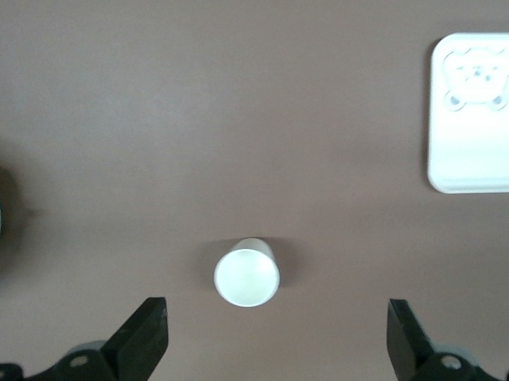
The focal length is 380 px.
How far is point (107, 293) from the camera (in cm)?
55.2
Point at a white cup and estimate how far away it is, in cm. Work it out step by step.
Position in the image: (246, 275)
Edge pixels: (225, 299), (271, 252)
Span in the image = sqrt((271 - 225)^2 + (299 - 252)^2) = 66 px
Actual span ≈ 8.2 cm
Depth = focal length * actual span / span in the image = 380 * 8.2 / 66 = 47.2 cm
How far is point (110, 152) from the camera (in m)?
0.524
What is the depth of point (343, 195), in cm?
54.4
